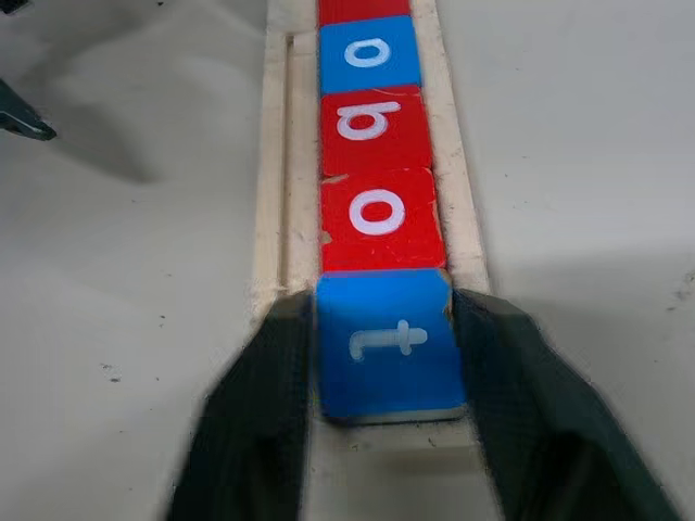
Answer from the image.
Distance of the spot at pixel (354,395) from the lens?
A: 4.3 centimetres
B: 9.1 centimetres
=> B
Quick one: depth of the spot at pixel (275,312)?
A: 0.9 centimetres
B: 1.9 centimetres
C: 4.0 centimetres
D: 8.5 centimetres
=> D
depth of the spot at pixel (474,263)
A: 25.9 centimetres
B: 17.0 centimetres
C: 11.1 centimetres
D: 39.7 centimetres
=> C
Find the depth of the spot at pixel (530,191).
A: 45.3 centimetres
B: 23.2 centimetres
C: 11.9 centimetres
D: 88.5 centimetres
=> C
